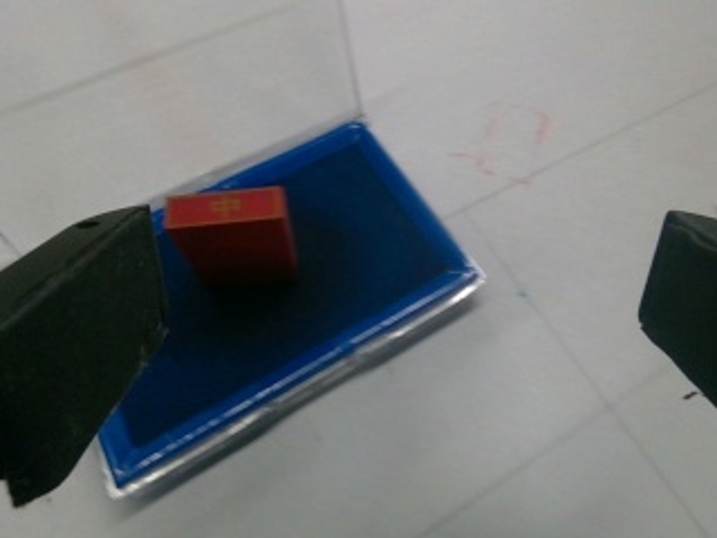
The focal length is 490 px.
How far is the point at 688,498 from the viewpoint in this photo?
0.16 m

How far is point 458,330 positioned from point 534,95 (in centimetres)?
12.8

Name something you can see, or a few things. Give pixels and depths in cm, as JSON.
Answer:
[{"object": "small red block", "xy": [234, 234], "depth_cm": 14.0}, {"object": "shallow blue tray", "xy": [399, 254], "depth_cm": 17.6}]

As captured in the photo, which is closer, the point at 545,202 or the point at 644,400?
the point at 644,400

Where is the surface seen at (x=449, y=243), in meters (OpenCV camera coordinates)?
(0.033, -0.009, 0.177)

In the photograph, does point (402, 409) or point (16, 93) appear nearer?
point (402, 409)

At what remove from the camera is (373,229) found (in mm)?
181

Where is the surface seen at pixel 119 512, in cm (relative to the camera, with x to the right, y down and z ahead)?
(-7.4, 7.6, 15.2)

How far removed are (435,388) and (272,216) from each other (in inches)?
3.31

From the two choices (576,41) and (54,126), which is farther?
(576,41)

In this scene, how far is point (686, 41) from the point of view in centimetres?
24.9

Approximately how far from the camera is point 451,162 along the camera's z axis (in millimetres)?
213

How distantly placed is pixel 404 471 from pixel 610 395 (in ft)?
0.26

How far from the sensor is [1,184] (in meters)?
0.20

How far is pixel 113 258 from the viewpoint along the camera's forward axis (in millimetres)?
75

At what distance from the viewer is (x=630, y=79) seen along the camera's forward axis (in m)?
0.24

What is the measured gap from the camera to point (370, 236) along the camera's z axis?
0.18 meters

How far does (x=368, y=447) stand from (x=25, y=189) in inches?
6.83
